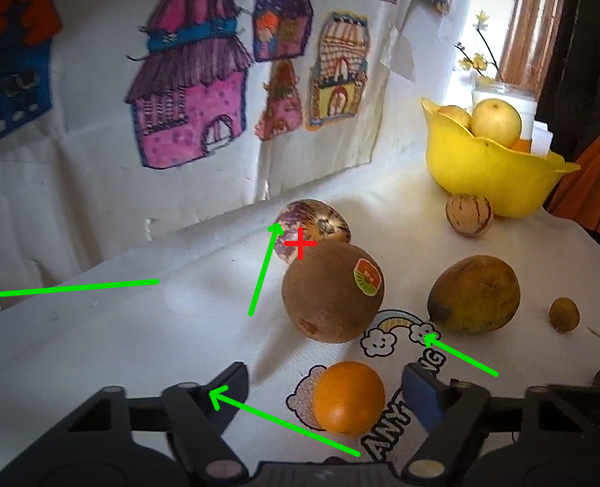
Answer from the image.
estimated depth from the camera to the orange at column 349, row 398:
137 millimeters
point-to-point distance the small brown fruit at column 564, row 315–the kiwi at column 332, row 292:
207 millimeters
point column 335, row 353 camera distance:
190 millimeters
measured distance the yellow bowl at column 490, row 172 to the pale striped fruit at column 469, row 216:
68 millimeters
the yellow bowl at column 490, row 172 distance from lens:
329 millimeters
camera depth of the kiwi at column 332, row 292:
171 millimeters
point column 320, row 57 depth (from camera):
241 millimeters
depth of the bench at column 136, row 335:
177 millimeters
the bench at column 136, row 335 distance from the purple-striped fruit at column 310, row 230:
126 millimeters
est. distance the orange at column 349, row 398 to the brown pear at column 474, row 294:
106 millimeters
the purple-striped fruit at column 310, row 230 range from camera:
223 millimeters
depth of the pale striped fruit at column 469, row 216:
310 millimeters
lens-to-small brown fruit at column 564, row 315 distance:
217 millimeters
